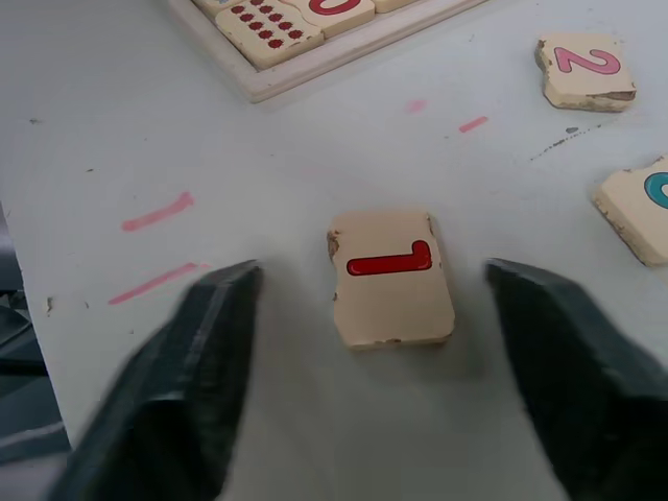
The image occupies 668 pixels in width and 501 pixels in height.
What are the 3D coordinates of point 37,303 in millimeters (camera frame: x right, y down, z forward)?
(-74, 13, 102)

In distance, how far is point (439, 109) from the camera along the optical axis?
135 mm

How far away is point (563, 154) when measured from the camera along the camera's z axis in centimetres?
12.5

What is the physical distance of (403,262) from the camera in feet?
0.334

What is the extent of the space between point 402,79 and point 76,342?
12.6 centimetres

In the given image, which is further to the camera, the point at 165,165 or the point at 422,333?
the point at 165,165

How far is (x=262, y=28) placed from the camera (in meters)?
0.149

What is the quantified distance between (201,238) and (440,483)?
0.081 meters

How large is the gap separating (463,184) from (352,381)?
65 millimetres

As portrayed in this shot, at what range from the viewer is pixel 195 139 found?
0.129 metres

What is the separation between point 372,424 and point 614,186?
0.305 ft

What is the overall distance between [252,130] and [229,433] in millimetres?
89

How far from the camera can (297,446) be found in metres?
0.085

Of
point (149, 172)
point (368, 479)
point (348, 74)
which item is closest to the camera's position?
point (368, 479)

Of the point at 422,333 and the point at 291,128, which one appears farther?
the point at 291,128

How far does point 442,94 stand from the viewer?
0.139 meters

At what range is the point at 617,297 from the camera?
3.99 inches

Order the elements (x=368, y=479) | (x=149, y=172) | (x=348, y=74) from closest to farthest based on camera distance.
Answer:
(x=368, y=479)
(x=149, y=172)
(x=348, y=74)

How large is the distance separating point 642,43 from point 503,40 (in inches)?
2.04

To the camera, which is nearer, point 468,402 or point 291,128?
point 468,402

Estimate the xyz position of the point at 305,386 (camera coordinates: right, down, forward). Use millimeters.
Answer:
(-6, 30, 91)

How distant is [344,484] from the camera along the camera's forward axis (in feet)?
0.267

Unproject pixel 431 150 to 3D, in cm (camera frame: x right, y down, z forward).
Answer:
(3.0, -3.1, 12.6)
